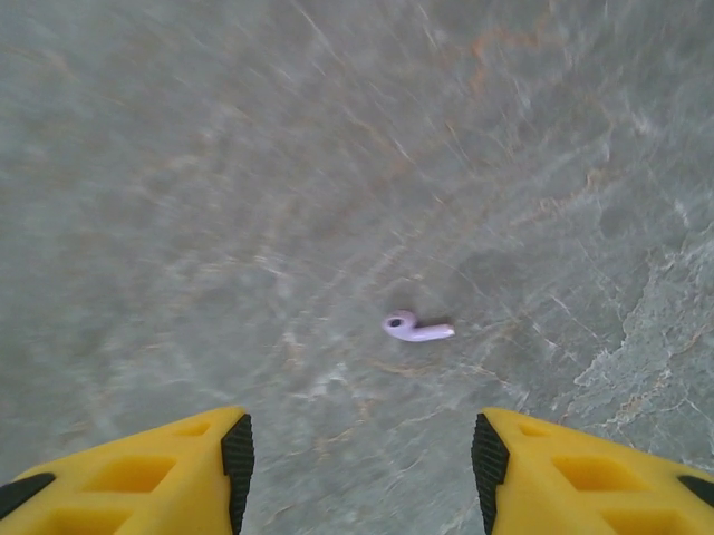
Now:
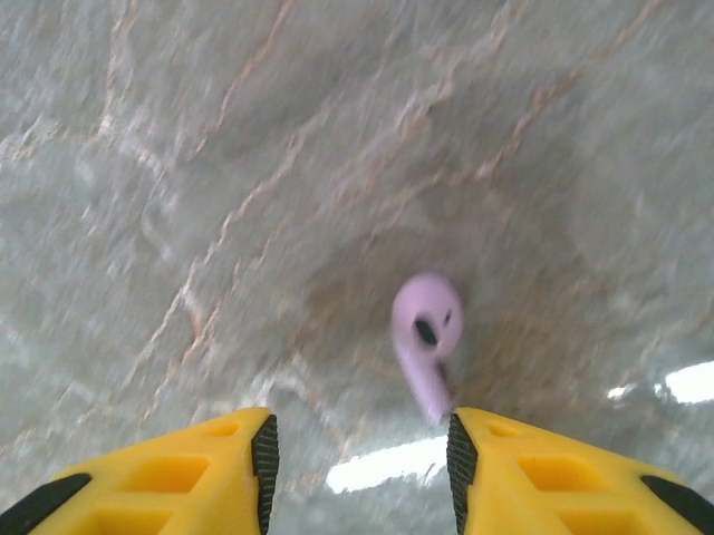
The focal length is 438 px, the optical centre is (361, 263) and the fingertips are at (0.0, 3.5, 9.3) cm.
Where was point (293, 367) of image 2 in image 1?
[338, 368]
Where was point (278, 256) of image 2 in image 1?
[334, 314]
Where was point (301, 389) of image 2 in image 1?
[342, 379]
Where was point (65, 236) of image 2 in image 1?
[228, 310]
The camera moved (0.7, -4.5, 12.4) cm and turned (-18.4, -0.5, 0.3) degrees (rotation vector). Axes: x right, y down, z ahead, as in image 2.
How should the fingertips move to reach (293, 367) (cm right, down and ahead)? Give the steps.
Match in image 1: (338, 368)
Lens distortion: small
With the camera's turn undone = (338, 368) rotated by (18.4, 0.5, -0.3) degrees = (343, 225)
Shift in y = 225 - 367 = -142 px
Pixels from centre = 225 - 263 = -38 px
Depth = (focal length · move down - pixels from centre · move ahead) / shift = (438 · (-4.5) - (-38) · 12.4) / (-142) = (-1971 - (-471.2)) / (-142) = -1499.8 / (-142) = 10.6 cm
Right of the camera = (x - centre x) · depth / focal length = (293 - 361) · 10.6 / 438 = -1.6 cm
Down from the camera = (y - centre y) · depth / focal length = (367 - 263) · 10.6 / 438 = 2.5 cm
From the fingertips = (right, down, depth) - fingertips = (-1.6, 2.5, 10.6) - (0.0, 3.5, 9.3) = (-1.6, -1.0, 1.3) cm
Would closing now pinch that exact spot? no
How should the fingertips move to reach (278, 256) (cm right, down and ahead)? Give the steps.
Match in image 1: (334, 314)
Lens distortion: small
With the camera's turn undone = (334, 314) rotated by (18.4, 0.5, -0.3) degrees = (337, 172)
Shift in y = 172 - 256 = -84 px
Pixels from centre = 172 - 263 = -91 px
Depth = (focal length · move down - pixels from centre · move ahead) / shift = (438 · (-4.5) - (-91) · 12.4) / (-84) = (-1971 - (-1128.4)) / (-84) = -842.6 / (-84) = 10.0 cm
Right of the camera = (x - centre x) · depth / focal length = (278 - 361) · 10.0 / 438 = -1.9 cm
Down from the camera = (y - centre y) · depth / focal length = (256 - 263) · 10.0 / 438 = -0.2 cm
From the fingertips = (right, down, depth) - fingertips = (-1.9, -0.2, 10.0) - (0.0, 3.5, 9.3) = (-1.9, -3.7, 0.7) cm
Would closing now pinch that exact spot? no
